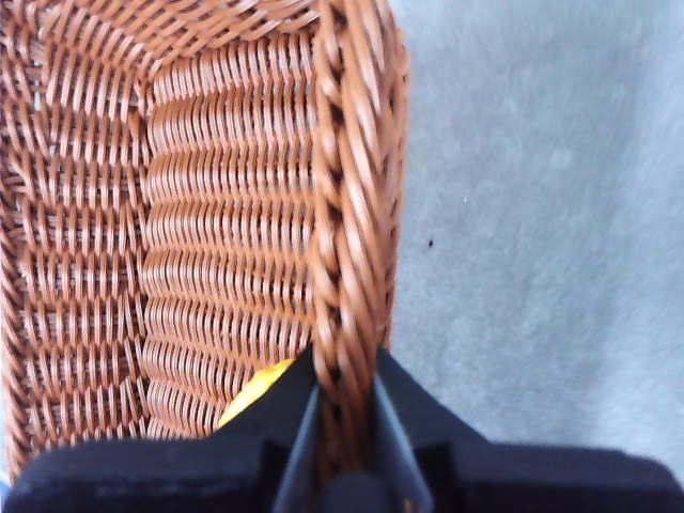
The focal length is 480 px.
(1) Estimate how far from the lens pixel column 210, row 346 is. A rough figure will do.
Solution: Approximately 0.21 metres
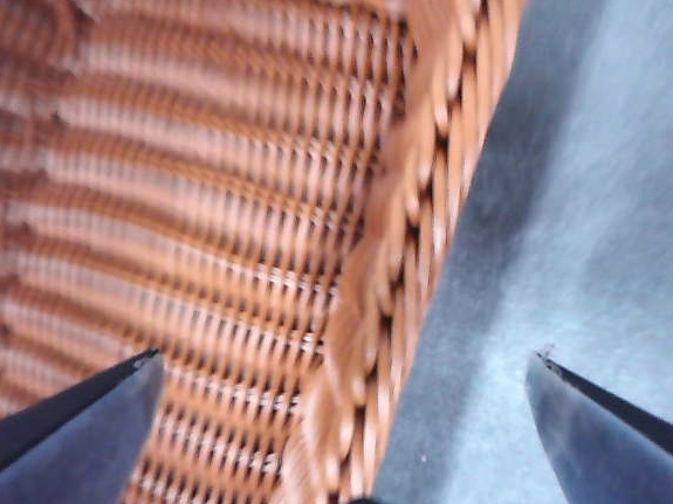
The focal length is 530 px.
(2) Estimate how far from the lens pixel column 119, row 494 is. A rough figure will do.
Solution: Approximately 0.10 metres
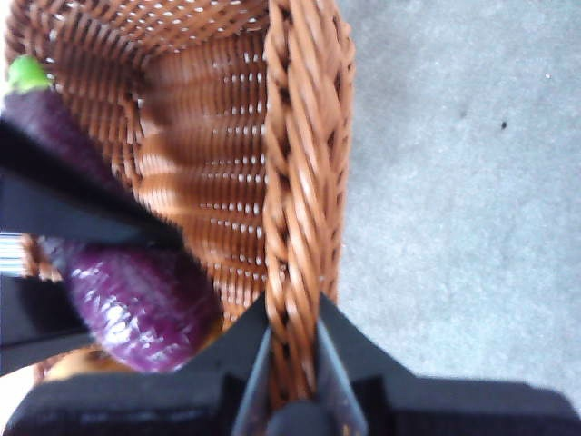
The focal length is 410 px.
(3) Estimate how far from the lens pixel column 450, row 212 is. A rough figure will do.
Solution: Approximately 0.25 metres
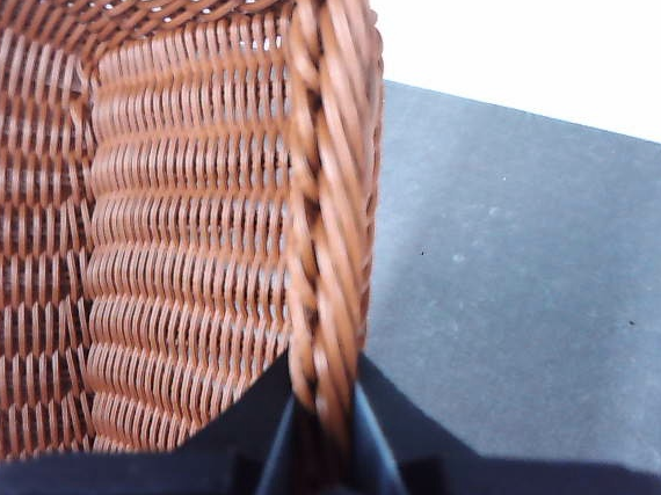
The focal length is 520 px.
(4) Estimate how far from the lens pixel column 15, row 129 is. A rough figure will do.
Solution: Approximately 0.21 metres
